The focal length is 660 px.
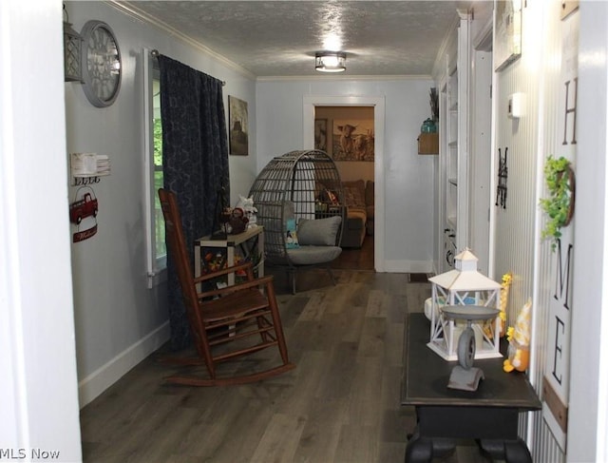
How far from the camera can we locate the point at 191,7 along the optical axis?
4152 millimetres

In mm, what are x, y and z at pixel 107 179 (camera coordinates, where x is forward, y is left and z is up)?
(3764, 1117, 298)

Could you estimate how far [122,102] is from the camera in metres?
3.96

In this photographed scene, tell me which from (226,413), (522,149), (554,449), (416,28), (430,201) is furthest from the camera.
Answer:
(430,201)

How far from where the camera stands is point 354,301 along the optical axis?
5.97 meters

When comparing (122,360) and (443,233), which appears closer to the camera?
(122,360)

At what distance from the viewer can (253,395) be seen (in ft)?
11.9

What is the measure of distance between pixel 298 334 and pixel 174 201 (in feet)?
5.60

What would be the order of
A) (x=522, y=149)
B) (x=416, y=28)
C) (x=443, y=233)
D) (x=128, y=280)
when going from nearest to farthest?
(x=522, y=149) < (x=128, y=280) < (x=416, y=28) < (x=443, y=233)

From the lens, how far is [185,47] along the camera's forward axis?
5.15 m

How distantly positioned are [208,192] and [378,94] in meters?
3.07

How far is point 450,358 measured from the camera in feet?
7.16

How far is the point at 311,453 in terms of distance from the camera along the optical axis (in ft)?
9.48

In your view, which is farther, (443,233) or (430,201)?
(430,201)

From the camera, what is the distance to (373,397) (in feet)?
11.7

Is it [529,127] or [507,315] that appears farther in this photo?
[507,315]

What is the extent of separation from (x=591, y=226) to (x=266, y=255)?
5.56 m

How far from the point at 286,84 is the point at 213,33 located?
2.62 meters

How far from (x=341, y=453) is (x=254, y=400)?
2.59 ft

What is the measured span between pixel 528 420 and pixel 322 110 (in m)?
9.36

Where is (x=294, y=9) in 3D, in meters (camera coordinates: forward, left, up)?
(4.22, 0.06, 1.41)

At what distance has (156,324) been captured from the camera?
14.9 ft

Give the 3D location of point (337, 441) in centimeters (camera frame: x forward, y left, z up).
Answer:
(301, -15, -96)
